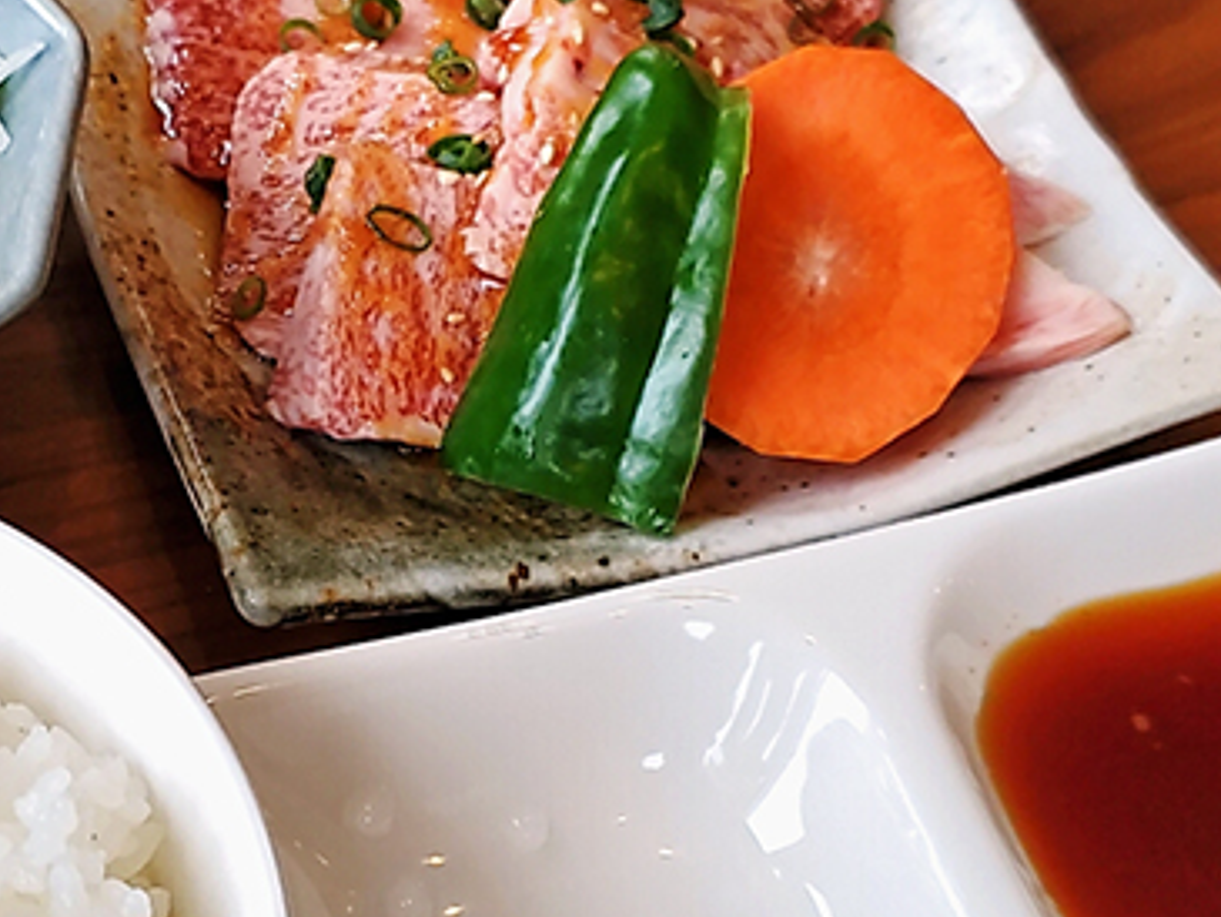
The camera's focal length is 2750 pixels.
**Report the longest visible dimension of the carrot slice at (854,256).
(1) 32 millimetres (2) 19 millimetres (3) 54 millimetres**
3

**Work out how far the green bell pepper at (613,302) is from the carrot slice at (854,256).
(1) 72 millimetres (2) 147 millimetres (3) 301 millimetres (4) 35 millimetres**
4

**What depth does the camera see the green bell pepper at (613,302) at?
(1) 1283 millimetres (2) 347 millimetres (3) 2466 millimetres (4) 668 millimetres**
2

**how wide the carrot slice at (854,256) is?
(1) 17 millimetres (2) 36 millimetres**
2

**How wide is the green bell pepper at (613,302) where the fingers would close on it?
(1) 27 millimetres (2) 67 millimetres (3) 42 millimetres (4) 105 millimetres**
1

